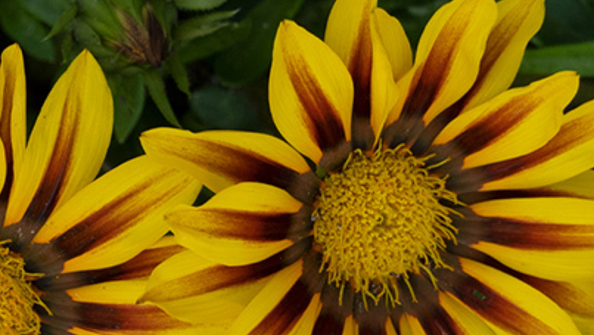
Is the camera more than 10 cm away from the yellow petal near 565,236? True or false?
True
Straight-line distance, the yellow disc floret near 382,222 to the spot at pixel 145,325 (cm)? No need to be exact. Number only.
4
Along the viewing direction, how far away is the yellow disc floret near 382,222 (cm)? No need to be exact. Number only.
20
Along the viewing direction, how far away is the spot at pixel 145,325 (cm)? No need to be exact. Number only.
19
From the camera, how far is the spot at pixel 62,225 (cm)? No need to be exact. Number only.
19
